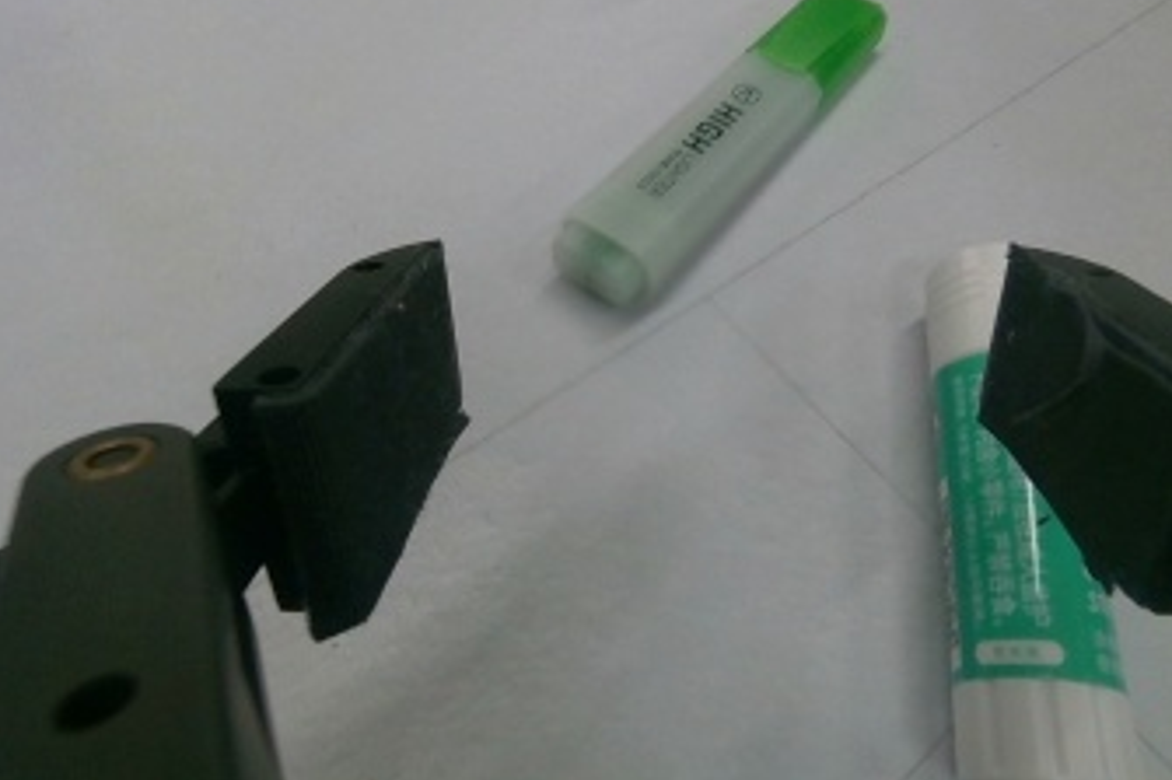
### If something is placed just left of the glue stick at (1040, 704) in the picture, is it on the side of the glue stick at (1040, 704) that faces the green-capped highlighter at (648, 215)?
yes

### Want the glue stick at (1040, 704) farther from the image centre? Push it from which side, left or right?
left

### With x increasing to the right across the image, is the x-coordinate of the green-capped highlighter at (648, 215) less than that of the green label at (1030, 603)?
yes

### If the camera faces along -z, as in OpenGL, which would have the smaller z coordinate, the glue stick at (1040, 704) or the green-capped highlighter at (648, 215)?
the green-capped highlighter

